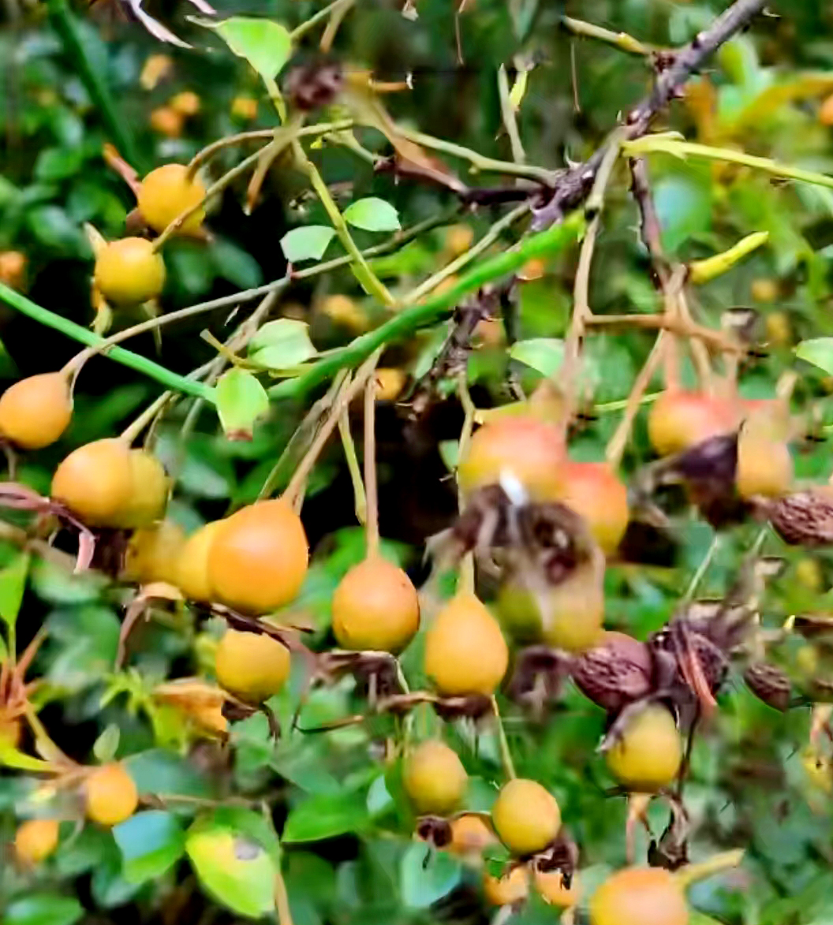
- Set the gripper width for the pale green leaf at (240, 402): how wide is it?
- 0.8 cm
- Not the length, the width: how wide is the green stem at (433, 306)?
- 0.3 cm
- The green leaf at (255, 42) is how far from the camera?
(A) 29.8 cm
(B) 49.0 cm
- A
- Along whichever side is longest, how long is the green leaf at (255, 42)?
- 1.5 cm
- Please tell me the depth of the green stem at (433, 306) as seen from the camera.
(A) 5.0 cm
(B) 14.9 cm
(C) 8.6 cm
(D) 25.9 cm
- D
